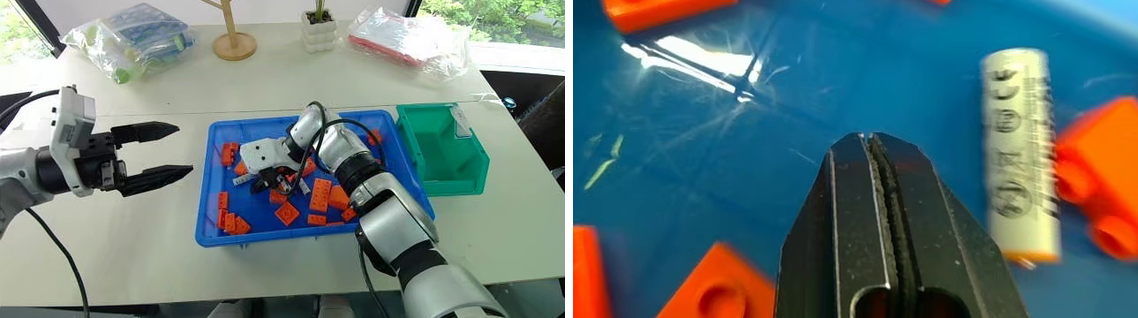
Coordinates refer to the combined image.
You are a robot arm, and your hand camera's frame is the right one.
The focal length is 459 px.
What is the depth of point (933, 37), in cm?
13.0
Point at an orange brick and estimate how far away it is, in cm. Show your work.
Pixel: (1119, 177)
Endpoints: (1115, 100), (1115, 257)
Size in pixels = 257 - 100 = 157 px
Physical size ~ 3.7 cm
Depth = focal length * physical size / size in pixels = 459 * 3.7 / 157 = 10.8 cm
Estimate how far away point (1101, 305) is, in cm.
10.9
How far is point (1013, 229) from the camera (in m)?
0.105
